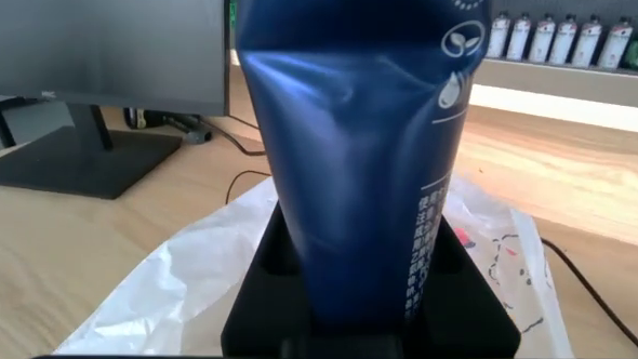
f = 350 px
how far away is pixel x=71, y=92 from the camera in this shot
Tell me briefly.

About 47.0 centimetres.

Distance of pixel x=492, y=269 from the lens? Tell me briefly.

Somewhere near 25.7 centimetres.

please estimate depth for pixel x=636, y=331
Tell me briefly.

30.4 centimetres.

Depth reading at pixel x=133, y=9? Tell me briefly.

It's roughly 42.2 centimetres from the lens.

is pixel x=215, y=193 closer than 70 centimetres to the camera

Yes

